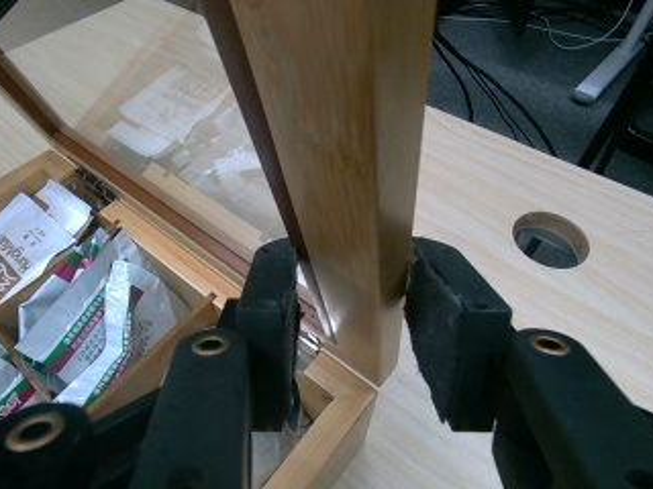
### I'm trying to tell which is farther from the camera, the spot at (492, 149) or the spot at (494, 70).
Looking at the spot at (492, 149) and the spot at (494, 70), the one further back is the spot at (494, 70).

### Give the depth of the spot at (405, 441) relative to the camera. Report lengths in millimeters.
The spot at (405, 441) appears at a camera distance of 227 millimeters.

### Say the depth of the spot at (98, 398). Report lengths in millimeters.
The z-distance from the camera to the spot at (98, 398) is 164 millimeters.

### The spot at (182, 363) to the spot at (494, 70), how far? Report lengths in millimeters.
From the spot at (182, 363) to the spot at (494, 70) it is 1739 millimeters.

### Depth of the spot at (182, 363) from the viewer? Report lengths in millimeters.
The distance between the lens and the spot at (182, 363) is 64 millimeters.

